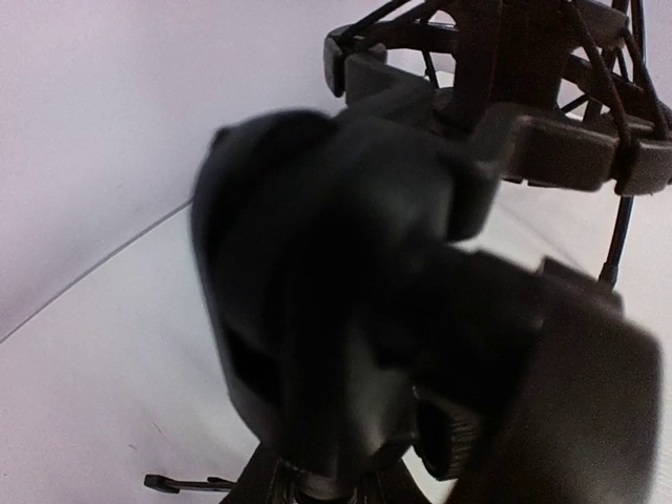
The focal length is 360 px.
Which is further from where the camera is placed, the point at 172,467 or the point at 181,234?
the point at 181,234

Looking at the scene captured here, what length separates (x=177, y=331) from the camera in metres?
0.249

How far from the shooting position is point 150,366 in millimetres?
226

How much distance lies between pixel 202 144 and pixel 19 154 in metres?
0.203

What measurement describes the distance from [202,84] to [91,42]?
13.4cm

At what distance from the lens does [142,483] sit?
164 millimetres

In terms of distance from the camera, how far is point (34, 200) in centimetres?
24.0

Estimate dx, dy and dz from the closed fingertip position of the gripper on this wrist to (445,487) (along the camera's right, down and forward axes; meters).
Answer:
(0.068, 0.084, 0.070)

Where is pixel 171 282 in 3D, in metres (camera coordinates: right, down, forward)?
(-0.131, 0.031, 0.285)

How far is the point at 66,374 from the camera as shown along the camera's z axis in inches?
8.46

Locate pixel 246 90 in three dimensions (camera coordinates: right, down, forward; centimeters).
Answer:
(-9.6, -18.6, 39.6)

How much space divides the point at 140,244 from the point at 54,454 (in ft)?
0.697

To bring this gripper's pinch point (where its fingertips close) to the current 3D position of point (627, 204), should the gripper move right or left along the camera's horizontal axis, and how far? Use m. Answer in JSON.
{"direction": "right", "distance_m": 0.269}

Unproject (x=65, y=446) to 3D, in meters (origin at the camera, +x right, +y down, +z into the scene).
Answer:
(-0.178, 0.137, 0.173)

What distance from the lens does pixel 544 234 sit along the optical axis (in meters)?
0.315

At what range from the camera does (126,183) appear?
1.042 ft

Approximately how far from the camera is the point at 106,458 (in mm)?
172

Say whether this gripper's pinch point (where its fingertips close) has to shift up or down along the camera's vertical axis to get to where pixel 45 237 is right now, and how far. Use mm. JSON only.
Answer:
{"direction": "up", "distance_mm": 60}

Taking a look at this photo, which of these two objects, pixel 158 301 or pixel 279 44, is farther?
pixel 279 44

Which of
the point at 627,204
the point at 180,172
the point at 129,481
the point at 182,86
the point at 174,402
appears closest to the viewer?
the point at 129,481

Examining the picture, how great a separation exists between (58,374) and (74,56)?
0.260 meters

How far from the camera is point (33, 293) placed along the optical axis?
0.264m

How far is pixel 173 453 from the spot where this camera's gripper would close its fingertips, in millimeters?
148

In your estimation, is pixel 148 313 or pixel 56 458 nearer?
pixel 56 458

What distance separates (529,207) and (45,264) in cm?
50.0

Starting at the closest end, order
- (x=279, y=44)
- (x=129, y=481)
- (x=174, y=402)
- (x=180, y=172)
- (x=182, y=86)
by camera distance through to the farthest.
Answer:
(x=129, y=481), (x=174, y=402), (x=182, y=86), (x=180, y=172), (x=279, y=44)

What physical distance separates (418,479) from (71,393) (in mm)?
244
